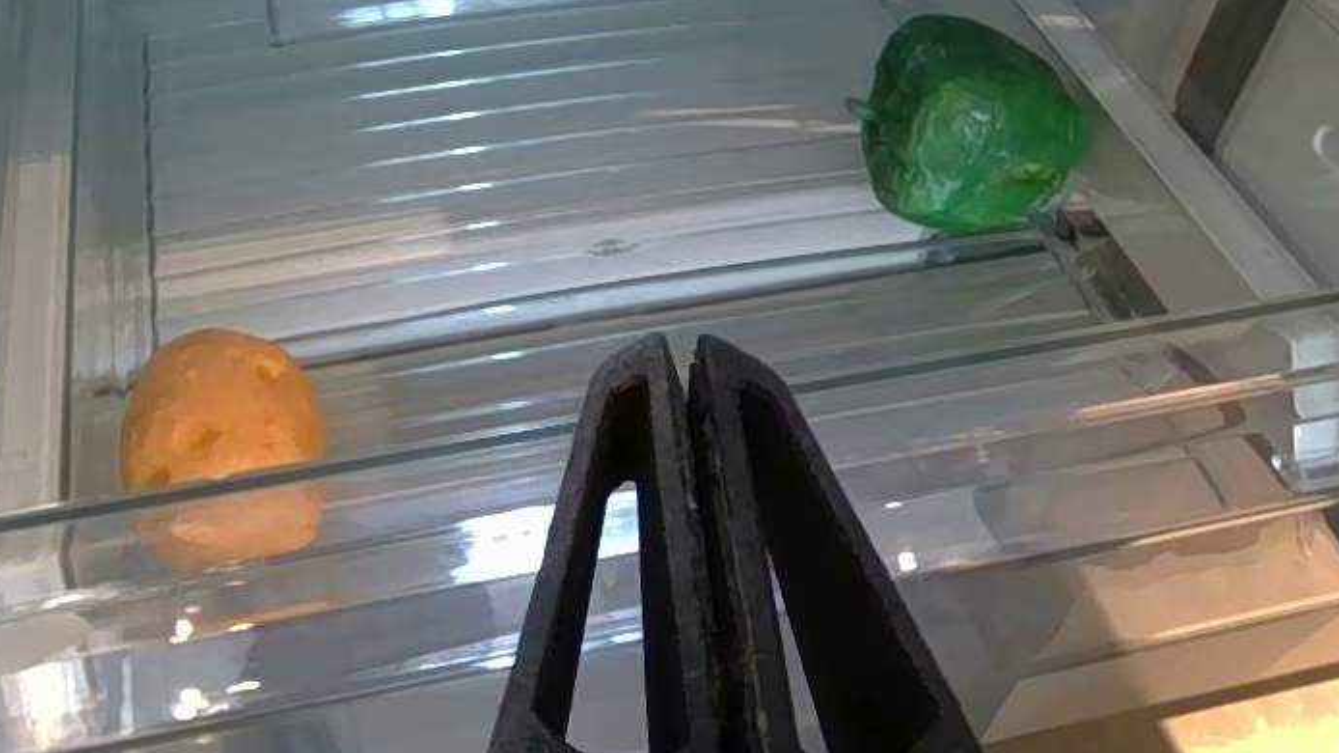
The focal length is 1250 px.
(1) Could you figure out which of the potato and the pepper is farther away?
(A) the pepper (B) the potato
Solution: (A) the pepper
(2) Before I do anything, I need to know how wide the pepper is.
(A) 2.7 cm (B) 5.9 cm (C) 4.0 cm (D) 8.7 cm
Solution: (D) 8.7 cm
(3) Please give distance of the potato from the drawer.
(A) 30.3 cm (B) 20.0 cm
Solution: (B) 20.0 cm
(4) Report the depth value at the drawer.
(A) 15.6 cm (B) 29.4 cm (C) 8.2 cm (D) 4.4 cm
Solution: (B) 29.4 cm
